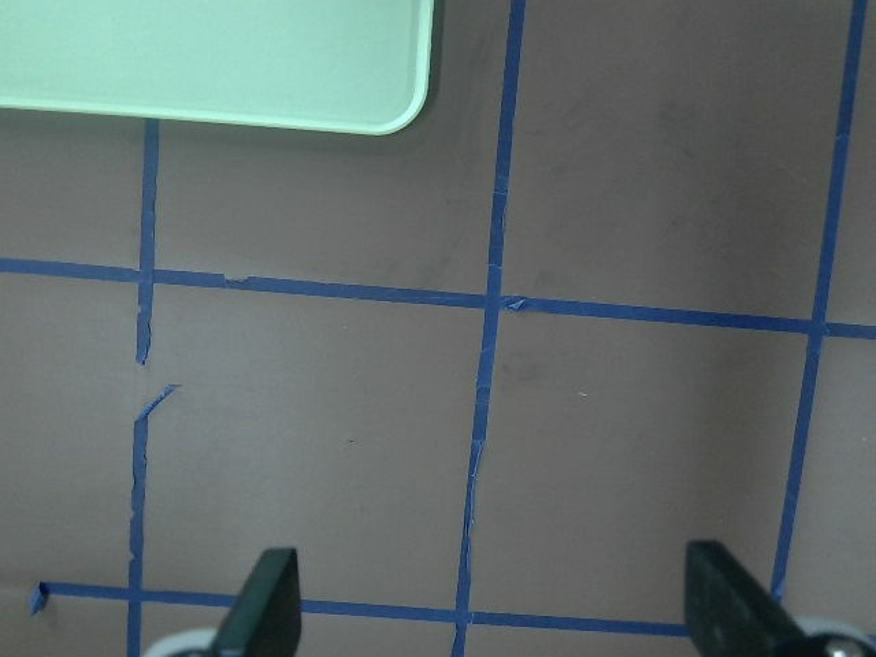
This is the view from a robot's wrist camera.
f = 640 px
Question: The mint-green rectangular tray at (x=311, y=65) — how much sideways and how much up or down to line up?
Answer: You'd go 10.1 cm to the left and 20.7 cm up.

Question: how far ahead of the gripper tips is the mint-green rectangular tray along its axis
Answer: 28.7 cm from the fingertips.

